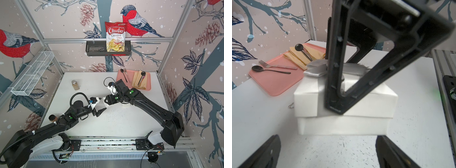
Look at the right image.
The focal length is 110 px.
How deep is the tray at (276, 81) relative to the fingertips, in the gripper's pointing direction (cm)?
35.5 cm
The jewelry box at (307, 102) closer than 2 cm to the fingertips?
no
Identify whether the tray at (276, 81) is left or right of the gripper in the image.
left
